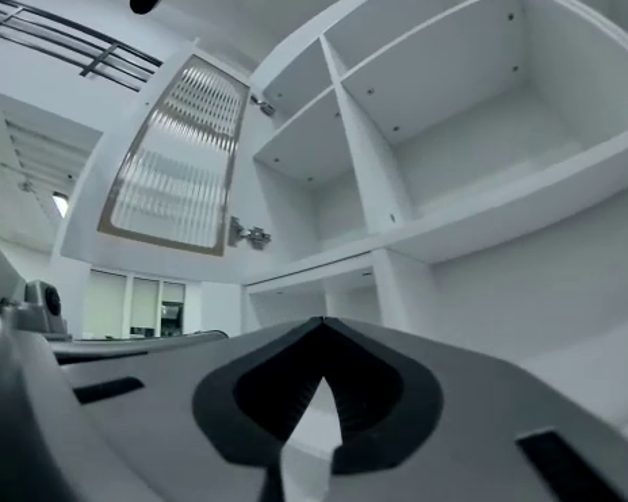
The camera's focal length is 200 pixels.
Operator: Out of the surface at <325, 79> and the surface at <194, 245>, which is closer in? Answer in a sentence.
Robot: The nearer one is the surface at <194, 245>.
Operator: Tell me the distance between the camera and the surface at <310, 79>. Measure in m. Tell me briefly.
Robot: About 0.540 metres from the camera.
Operator: How much farther from the camera is the surface at <316, 202> than the surface at <429, 56>, in m? Answer in a sentence.
Robot: That's about 0.401 metres.
Operator: Depth to the surface at <313, 146>, please. Measure in m. Tell me briefly.
Robot: Roughly 0.467 metres from the viewpoint.
Operator: What's the depth to the surface at <368, 35>, in m? Tell me briefly.
Robot: Somewhere near 0.388 metres.
Operator: How far does the surface at <194, 245> sit from the surface at <310, 79>, in m? Answer in a sentence.
Robot: That's roughly 0.630 metres.
Operator: Estimate the real-world distance between the surface at <368, 35> and the surface at <429, 56>. Measure in m. Tell me briefly.
Robot: roughly 0.322 metres
